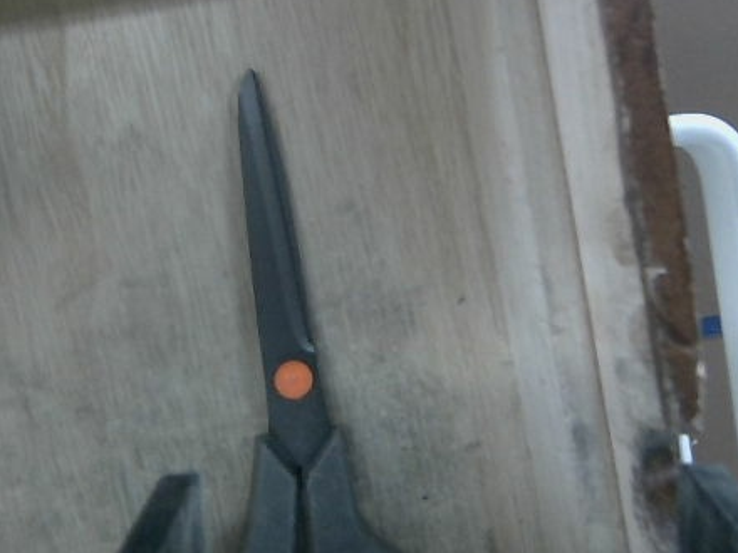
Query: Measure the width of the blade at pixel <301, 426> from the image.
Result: 1.2 cm.
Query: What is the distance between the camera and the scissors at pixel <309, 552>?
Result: 20.4 cm.
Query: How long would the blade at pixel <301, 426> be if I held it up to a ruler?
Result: 10.4 cm.
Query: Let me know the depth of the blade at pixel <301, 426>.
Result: 20.5 cm.
